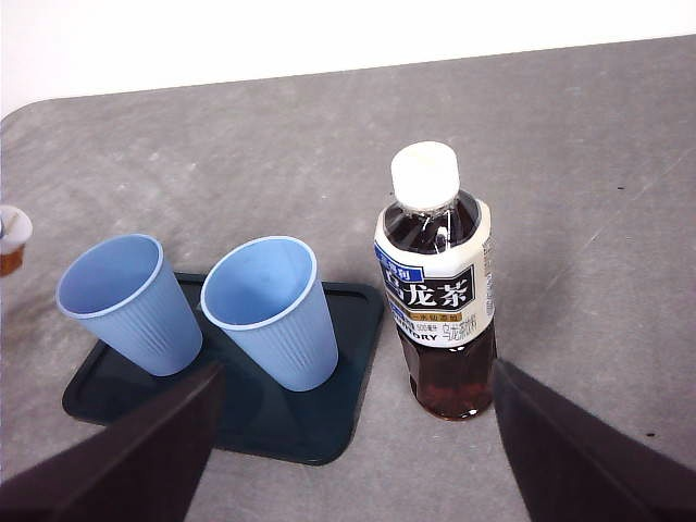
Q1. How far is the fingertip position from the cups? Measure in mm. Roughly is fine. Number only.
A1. 277

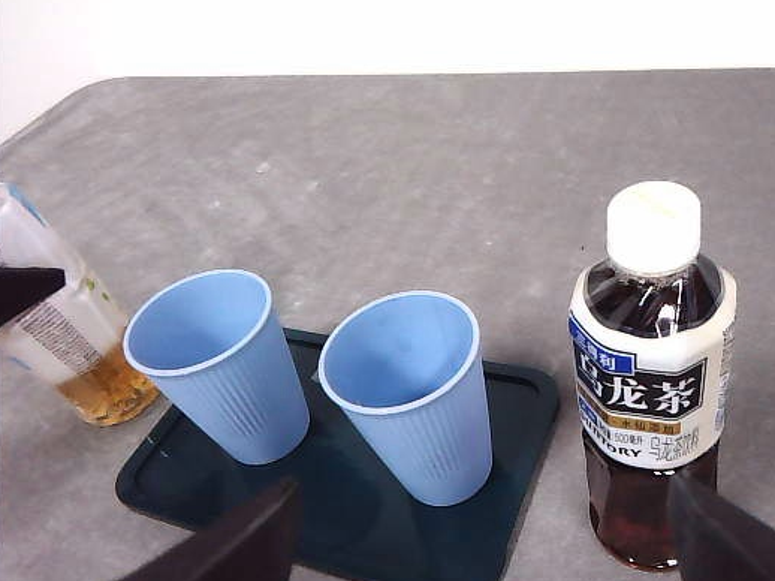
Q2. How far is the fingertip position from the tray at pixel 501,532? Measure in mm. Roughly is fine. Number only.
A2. 259

